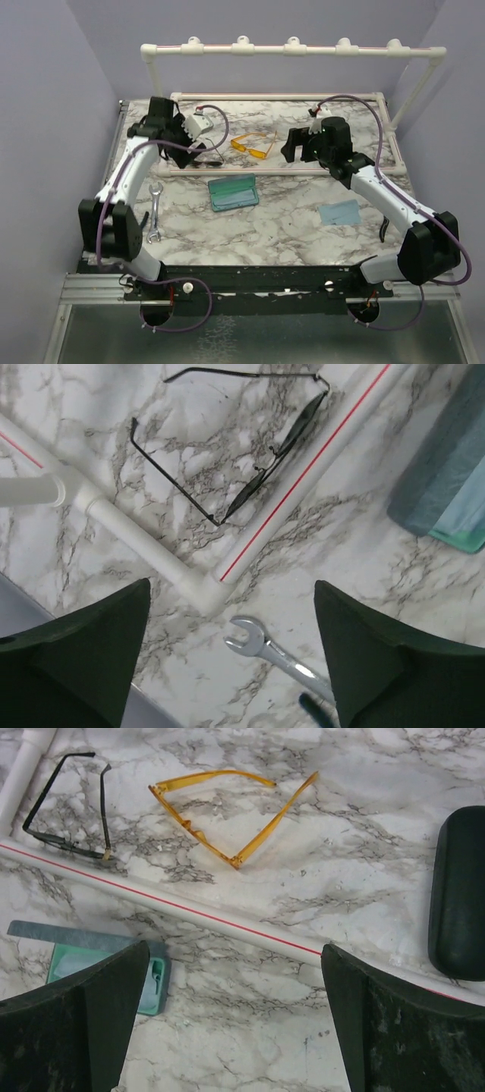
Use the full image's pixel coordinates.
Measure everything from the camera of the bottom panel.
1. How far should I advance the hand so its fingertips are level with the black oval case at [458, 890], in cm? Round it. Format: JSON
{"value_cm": 10}
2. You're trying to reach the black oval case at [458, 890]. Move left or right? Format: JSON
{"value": "right"}
